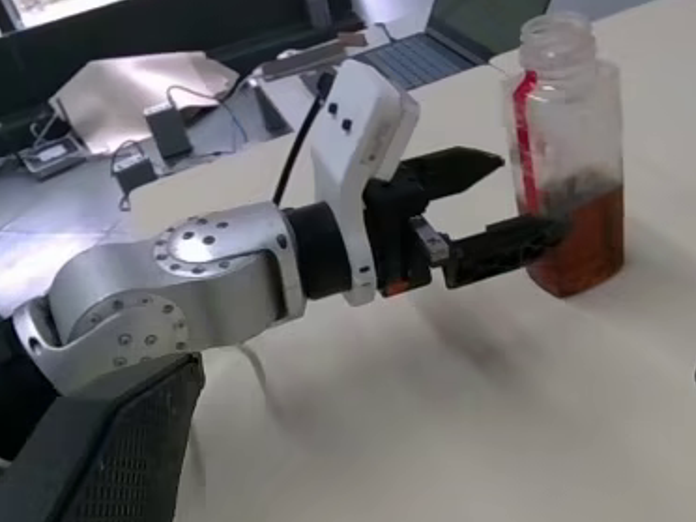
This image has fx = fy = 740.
**How long is the bottle?
A. 30.3 cm
B. 115.5 cm
C. 59.1 cm
D. 15.5 cm**
D

**How wide does the bottle measure?
A. 12.2 cm
B. 5.7 cm
C. 8.3 cm
D. 3.9 cm**
B

**Camera-to-bottle range?
A. 144.1 cm
B. 36.8 cm
C. 58.0 cm
D. 91.4 cm**
B

